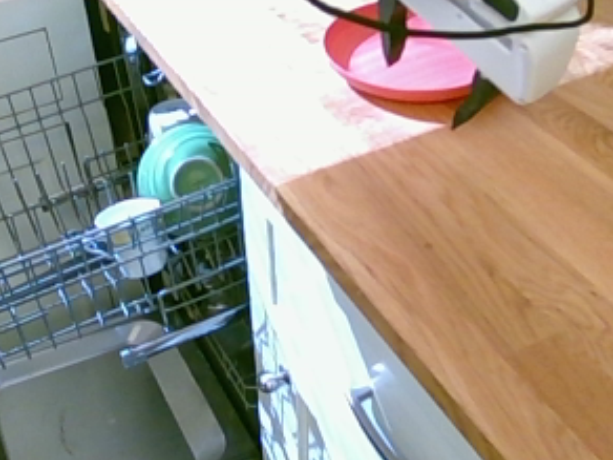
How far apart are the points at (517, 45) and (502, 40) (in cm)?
1.4
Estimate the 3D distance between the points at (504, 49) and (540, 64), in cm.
3.4
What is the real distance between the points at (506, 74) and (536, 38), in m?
0.055
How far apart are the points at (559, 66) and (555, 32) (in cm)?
3.6
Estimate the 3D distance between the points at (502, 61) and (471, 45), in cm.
3.1
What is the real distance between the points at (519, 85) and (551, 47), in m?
0.043
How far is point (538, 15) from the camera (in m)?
0.525
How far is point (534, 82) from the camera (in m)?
0.575
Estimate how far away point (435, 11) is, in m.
0.629
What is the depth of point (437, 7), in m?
0.624
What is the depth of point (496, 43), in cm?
58.9
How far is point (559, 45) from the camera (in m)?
0.557
